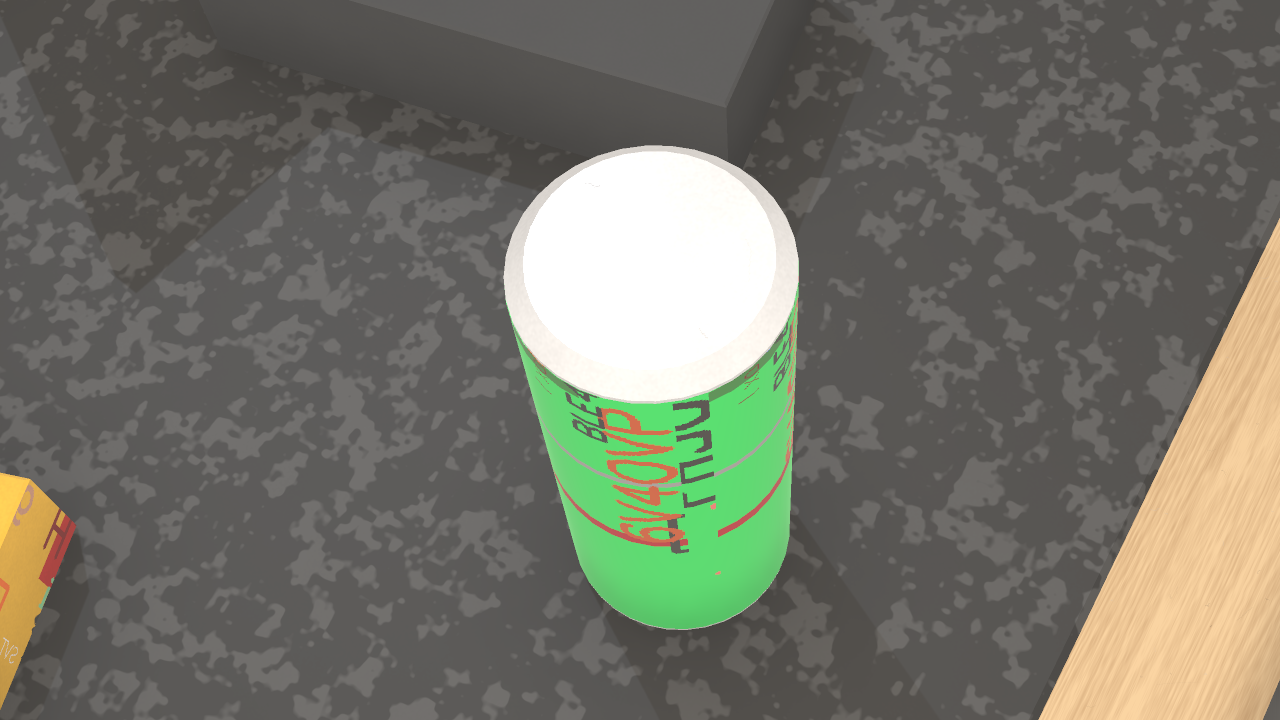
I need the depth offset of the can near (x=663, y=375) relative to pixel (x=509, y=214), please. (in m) -0.175
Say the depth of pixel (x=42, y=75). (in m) 0.494
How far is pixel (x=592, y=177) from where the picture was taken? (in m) 0.304
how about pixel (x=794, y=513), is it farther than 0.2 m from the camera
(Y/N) Y
